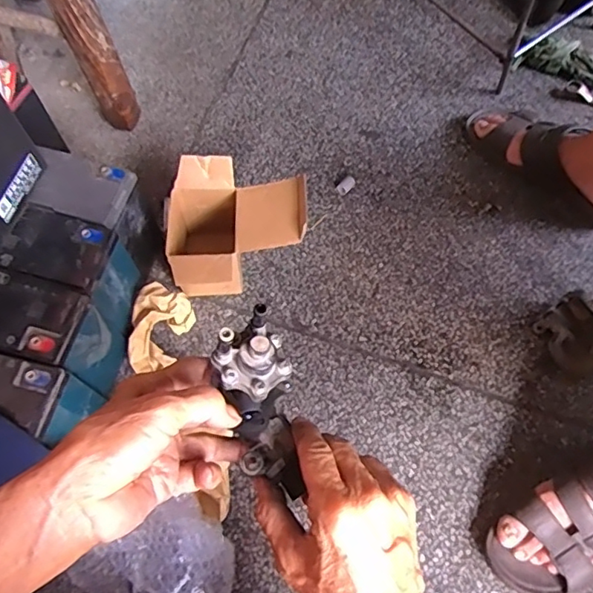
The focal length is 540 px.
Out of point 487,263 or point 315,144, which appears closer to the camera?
point 487,263

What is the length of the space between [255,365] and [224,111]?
0.649 metres

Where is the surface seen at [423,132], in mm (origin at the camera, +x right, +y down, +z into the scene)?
(200, -259, 849)

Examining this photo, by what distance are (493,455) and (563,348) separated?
161 millimetres

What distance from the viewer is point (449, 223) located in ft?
2.561

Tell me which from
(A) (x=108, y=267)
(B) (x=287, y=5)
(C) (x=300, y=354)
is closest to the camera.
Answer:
(A) (x=108, y=267)

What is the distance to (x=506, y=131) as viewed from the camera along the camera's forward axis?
78.4cm

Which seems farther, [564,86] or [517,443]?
[564,86]

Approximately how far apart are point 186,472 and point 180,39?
0.813 metres

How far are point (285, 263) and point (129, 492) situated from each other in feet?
1.602

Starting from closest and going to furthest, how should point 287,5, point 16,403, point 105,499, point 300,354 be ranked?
point 105,499 < point 16,403 < point 300,354 < point 287,5

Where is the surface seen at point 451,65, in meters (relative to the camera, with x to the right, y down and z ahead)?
(0.262, -0.390, 0.904)

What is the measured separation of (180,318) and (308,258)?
0.650ft

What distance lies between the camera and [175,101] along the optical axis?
87.9 cm

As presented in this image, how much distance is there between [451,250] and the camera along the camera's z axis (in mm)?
762

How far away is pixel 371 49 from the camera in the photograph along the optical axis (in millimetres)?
922

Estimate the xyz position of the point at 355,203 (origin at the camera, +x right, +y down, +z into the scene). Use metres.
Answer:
(0.087, -0.138, 0.798)

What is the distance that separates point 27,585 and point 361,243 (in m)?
0.584

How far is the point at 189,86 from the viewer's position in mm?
892

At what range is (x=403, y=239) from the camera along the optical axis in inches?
30.40

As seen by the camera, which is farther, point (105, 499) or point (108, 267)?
point (108, 267)

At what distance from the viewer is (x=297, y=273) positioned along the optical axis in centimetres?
75.2

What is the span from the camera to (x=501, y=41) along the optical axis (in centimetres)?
92.5
